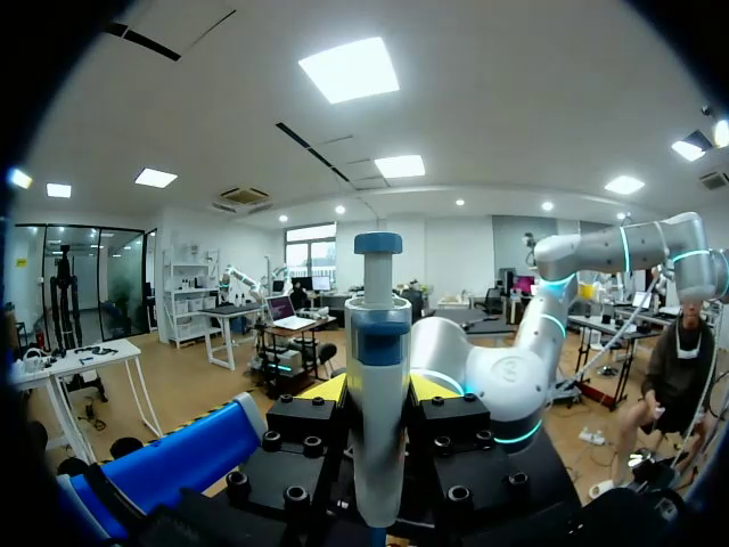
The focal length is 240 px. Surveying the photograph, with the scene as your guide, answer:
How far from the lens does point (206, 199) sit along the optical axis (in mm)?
3292

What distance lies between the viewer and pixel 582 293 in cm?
341.1

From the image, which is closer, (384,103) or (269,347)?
(384,103)

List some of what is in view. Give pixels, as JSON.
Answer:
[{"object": "pipette", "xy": [378, 332]}]

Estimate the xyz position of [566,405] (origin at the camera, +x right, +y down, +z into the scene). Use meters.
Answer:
(1.744, 1.101, 1.496)

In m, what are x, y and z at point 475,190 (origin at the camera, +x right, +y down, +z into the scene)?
(1.597, -1.522, 3.466)

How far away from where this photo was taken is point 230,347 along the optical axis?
2.570 metres

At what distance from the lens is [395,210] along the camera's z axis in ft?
16.019

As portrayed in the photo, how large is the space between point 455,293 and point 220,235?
5.268 meters

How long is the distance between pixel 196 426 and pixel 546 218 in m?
6.286

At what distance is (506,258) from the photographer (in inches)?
190.44

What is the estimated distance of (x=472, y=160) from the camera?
103.47 inches

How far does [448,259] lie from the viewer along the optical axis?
5.155 m

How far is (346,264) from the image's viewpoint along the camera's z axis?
5.730 meters

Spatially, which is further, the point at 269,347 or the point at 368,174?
the point at 368,174

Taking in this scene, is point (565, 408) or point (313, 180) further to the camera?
point (313, 180)

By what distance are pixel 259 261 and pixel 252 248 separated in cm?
37.9

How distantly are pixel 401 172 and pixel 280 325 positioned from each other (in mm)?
2473
